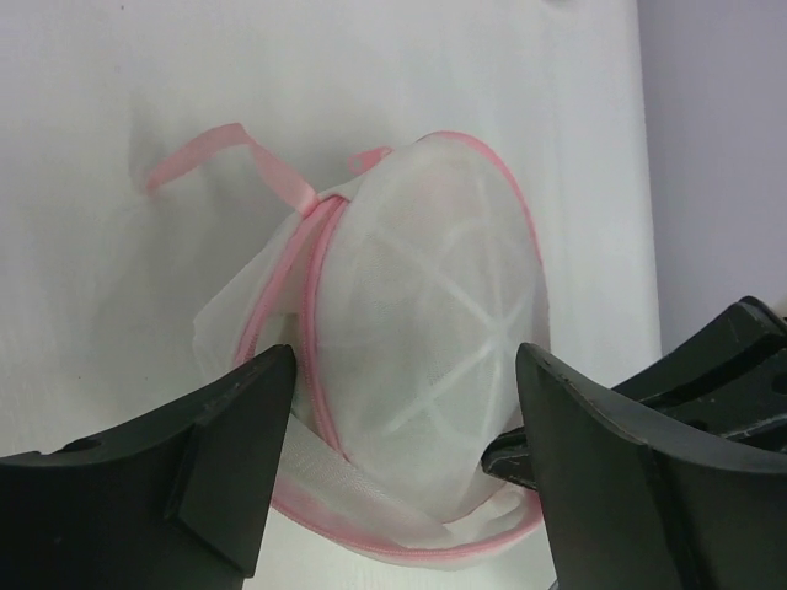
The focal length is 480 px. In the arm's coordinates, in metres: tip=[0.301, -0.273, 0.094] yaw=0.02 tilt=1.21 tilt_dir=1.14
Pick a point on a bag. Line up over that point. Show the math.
Bag: at (400, 279)
Going straight down, the gripper lands at: (387, 357)
Error right in the picture ≈ 0.002 m
Error up in the picture ≈ 0.025 m
Picture right, in the arm's axes = (cos(yaw), sin(yaw)) = (cos(0.02), sin(0.02)) = (1.000, 0.020)
Picture up, in the arm's axes = (-sin(yaw), cos(yaw)) = (-0.020, 1.000)
Move = error right × picture right + error up × picture up = 0.002 × (1.000, 0.020) + 0.025 × (-0.020, 1.000) = (0.002, 0.025) m
New position = tip + move = (0.301, -0.273) + (0.002, 0.025) = (0.303, -0.248) m
Distance to move = √(0.002² + 0.025²) = 0.025 m
Already lined up (within 0.02 m)? 0.025 ≥ 0.02, so no
